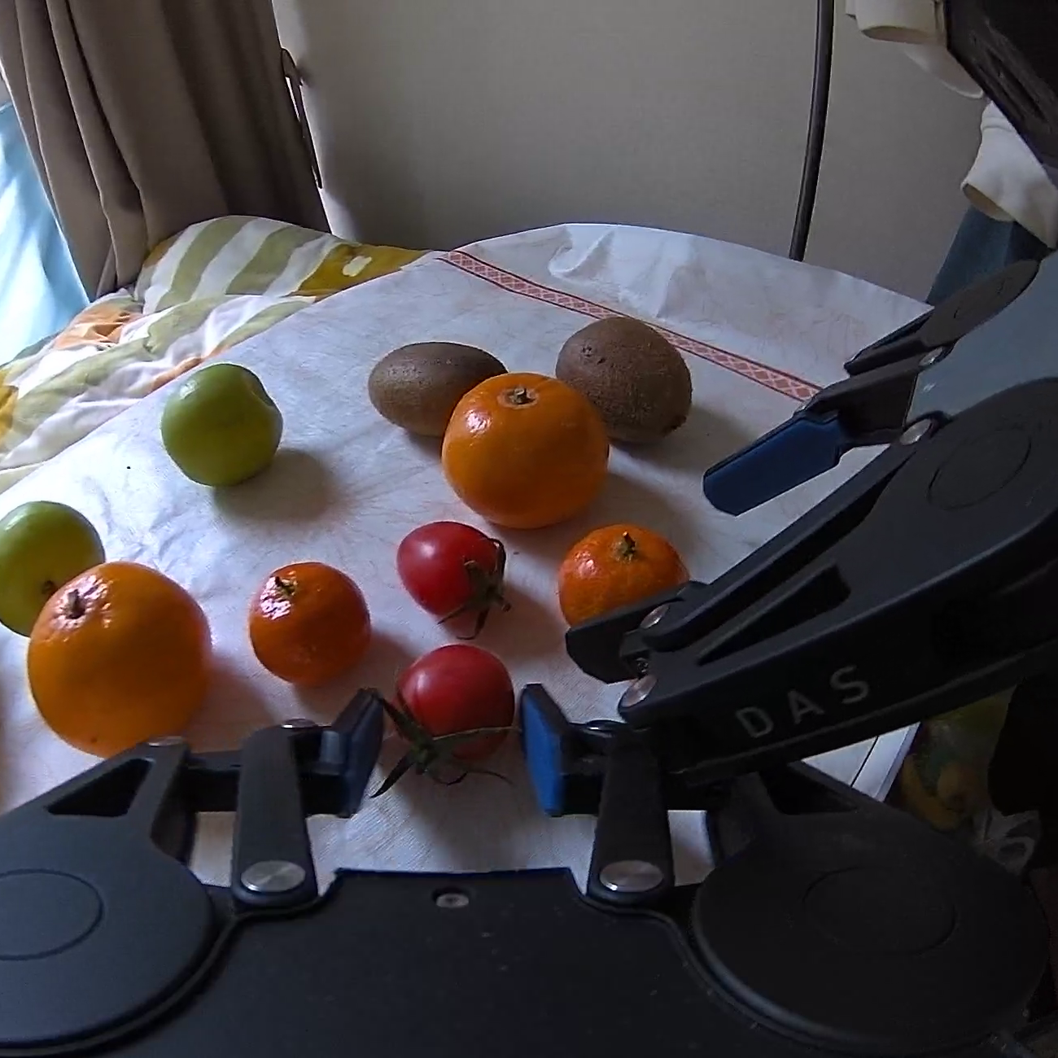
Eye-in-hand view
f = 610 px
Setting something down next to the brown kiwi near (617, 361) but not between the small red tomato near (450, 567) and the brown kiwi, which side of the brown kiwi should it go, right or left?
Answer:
Right
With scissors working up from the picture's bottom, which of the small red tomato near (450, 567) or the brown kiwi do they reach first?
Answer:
The small red tomato
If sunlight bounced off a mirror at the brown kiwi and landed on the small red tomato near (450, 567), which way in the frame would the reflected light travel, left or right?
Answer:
Left
